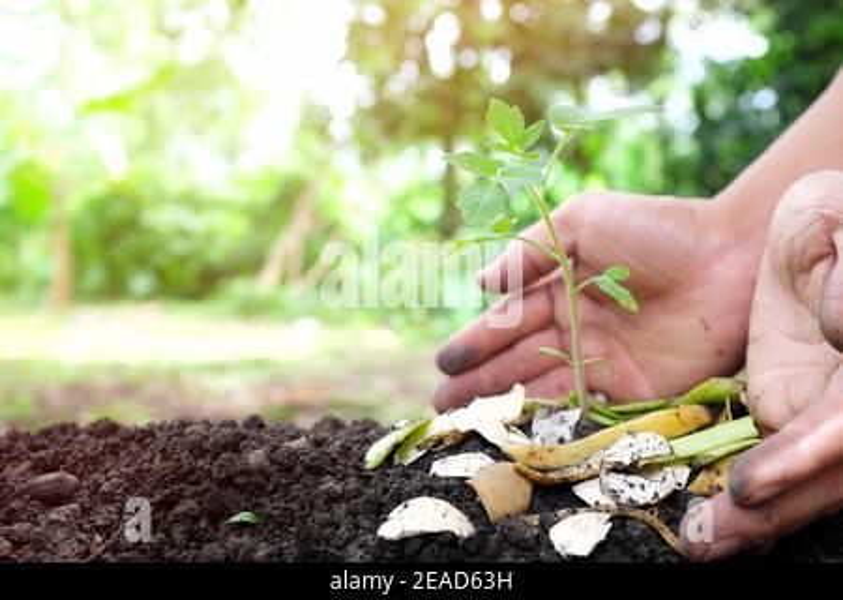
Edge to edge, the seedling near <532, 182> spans one hundred eighteen millimetres.
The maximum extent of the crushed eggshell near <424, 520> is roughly thirty-nine millimetres.
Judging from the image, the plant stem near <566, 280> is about one hundred fifty-four millimetres long.
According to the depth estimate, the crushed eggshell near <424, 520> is six hundred three millimetres from the camera.
